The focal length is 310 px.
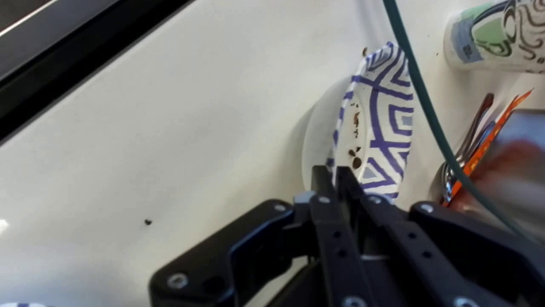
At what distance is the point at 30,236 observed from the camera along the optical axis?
152 millimetres

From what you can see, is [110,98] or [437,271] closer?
[437,271]

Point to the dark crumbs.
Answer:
(357, 162)

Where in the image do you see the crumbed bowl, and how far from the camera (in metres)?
(371, 123), 0.249 metres

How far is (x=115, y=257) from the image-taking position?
17.7cm

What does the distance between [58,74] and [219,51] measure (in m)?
0.085

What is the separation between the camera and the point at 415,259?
0.086m

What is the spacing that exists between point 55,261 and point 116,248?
0.091ft

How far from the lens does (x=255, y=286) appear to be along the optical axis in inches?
4.28

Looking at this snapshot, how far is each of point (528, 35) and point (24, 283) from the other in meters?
0.395

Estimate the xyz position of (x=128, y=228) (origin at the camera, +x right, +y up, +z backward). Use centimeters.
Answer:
(-8.3, -4.2, -17.8)

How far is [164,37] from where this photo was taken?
0.562 ft

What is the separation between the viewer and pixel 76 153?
15.7 cm

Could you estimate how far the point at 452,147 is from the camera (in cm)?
37.3

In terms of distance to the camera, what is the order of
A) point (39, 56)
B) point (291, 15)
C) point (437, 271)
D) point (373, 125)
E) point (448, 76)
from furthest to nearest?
1. point (448, 76)
2. point (373, 125)
3. point (291, 15)
4. point (39, 56)
5. point (437, 271)

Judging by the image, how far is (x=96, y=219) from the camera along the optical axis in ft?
0.551

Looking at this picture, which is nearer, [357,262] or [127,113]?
[357,262]

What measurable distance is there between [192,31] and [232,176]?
0.306 ft

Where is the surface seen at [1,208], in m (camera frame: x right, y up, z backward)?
(-0.125, -0.025, -0.144)
